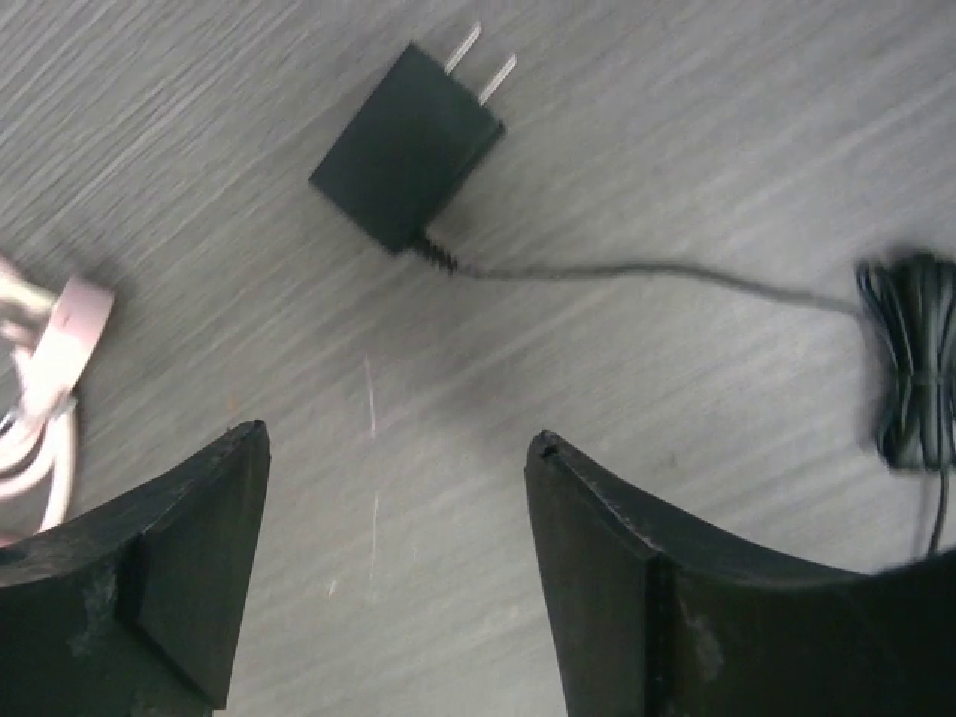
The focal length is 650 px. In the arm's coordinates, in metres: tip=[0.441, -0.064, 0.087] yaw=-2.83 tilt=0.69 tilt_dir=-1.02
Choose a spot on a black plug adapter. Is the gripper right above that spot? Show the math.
Black plug adapter: at (421, 133)
Spot straight below the gripper: (438, 374)
Gap right in the image ≈ -0.001 m
Gap up in the image ≈ 0.075 m
Image right, in the arm's axes = (cos(yaw), sin(yaw)) = (cos(-2.83), sin(-2.83)) = (-0.952, -0.307)
Image up, in the arm's axes = (-sin(yaw), cos(yaw)) = (0.307, -0.952)
Move = gap right × image right + gap up × image up = -0.001 × (-0.952, -0.307) + 0.075 × (0.307, -0.952) = (0.024, -0.071) m
Target = tip + move = (0.441, -0.064) + (0.024, -0.071) = (0.465, -0.135) m
Distance to move = √(0.024² + (-0.071)²) = 0.075 m
Lined up (within 0.02 m)? 0.075 ≥ 0.02, so no
